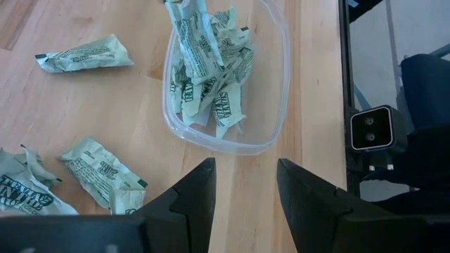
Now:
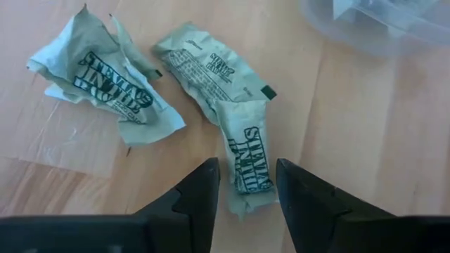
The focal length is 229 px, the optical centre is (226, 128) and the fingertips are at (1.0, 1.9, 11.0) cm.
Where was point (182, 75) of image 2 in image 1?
[79, 177]
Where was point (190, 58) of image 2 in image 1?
[85, 165]
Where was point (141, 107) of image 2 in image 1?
[43, 205]
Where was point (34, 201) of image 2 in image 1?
out of view
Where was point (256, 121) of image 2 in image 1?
[134, 205]
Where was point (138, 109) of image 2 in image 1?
[41, 207]
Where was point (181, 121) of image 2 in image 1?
[76, 211]
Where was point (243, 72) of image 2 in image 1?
[124, 172]
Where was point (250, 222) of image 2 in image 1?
out of view
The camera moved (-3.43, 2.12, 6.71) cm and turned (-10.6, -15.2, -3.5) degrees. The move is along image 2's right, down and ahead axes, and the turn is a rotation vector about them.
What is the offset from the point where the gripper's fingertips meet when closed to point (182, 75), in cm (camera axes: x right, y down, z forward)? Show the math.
In image 1: (79, 177)
Lens distortion: small
With the camera's turn undone = (79, 177) rotated by (10.6, 15.2, 3.5) degrees = (154, 124)
Disparity in y = 124 - 75 = 49 px
Pixels from centre = 124 - 128 = -4 px
Depth = (focal length * move down - pixels from centre * move ahead) / disparity = (229 * 2.12 - (-4) * 6.71) / 49 = (485.48 - (-26.84)) / 49 = 512.32 / 49 = 10.5 cm
Right of the camera = (x - centre x) * depth / focal length = (182 - 226) * 10.5 / 229 = -2.0 cm
Down from the camera = (y - centre y) * depth / focal length = (75 - 128) * 10.5 / 229 = -2.4 cm
From the fingertips = (right, down, depth) - fingertips = (-2.0, -2.4, 10.5) - (1.0, 1.9, 11.0) = (-3.0, -4.3, -0.5) cm
Between the fingers? no
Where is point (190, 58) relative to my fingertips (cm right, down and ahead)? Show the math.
In image 1: (85, 165)
Lens distortion: small
With the camera's turn undone = (85, 165) rotated by (10.6, 15.2, 3.5) degrees = (159, 114)
Disparity in y = 114 - 58 = 56 px
Pixels from centre = 114 - 128 = -14 px
Depth = (focal length * move down - pixels from centre * move ahead) / disparity = (229 * 2.12 - (-14) * 6.71) / 56 = (485.48 - (-93.94)) / 56 = 579.42 / 56 = 10.3 cm
Right of the camera = (x - centre x) * depth / focal length = (190 - 226) * 10.3 / 229 = -1.6 cm
Down from the camera = (y - centre y) * depth / focal length = (58 - 128) * 10.3 / 229 = -3.1 cm
From the fingertips = (right, down, depth) - fingertips = (-1.6, -3.1, 10.3) - (1.0, 1.9, 11.0) = (-2.6, -5.0, -0.7) cm
Between the fingers? no
